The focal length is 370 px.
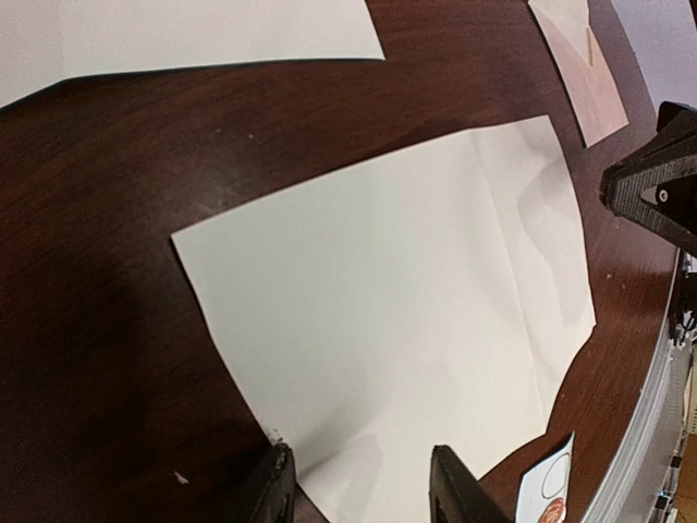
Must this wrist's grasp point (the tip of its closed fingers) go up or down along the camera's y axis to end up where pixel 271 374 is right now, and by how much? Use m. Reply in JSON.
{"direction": "up", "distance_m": 0.026}

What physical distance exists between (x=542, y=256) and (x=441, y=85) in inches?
3.84

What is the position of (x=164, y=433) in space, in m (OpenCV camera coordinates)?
(-0.049, 0.041, 0.078)

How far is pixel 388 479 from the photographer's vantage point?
0.115m

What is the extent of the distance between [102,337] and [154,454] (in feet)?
0.107

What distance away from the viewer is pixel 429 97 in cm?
13.0

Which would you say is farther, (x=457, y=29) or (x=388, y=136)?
(x=457, y=29)

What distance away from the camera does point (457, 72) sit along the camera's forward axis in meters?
0.141

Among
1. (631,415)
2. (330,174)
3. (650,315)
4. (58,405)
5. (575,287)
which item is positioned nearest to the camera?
(58,405)

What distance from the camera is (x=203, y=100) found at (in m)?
0.085

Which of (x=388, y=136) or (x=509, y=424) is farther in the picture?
(x=509, y=424)

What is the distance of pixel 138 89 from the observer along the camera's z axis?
0.076 metres

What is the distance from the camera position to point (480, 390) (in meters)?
0.141

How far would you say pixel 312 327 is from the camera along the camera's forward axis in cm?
10.2

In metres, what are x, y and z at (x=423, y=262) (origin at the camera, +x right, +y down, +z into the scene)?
(0.022, -0.004, 0.125)

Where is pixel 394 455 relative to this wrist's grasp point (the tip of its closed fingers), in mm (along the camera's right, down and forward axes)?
(12, 11, 24)

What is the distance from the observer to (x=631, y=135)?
0.997 feet

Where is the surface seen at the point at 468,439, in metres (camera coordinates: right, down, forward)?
(0.046, 0.069, 0.138)

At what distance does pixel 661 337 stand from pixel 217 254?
1.685 ft

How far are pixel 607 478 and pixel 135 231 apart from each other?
39.8cm

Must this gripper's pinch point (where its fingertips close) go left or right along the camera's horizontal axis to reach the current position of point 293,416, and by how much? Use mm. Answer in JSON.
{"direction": "left", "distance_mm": 19}

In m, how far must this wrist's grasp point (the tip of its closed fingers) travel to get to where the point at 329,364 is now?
0.030

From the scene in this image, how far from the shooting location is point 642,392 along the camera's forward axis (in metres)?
0.305

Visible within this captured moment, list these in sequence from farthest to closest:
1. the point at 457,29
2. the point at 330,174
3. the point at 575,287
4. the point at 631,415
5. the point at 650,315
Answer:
the point at 650,315 → the point at 631,415 → the point at 575,287 → the point at 457,29 → the point at 330,174

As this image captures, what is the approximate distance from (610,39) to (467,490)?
0.512 meters

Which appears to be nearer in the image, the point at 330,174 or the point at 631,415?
the point at 330,174

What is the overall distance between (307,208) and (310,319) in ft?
0.102
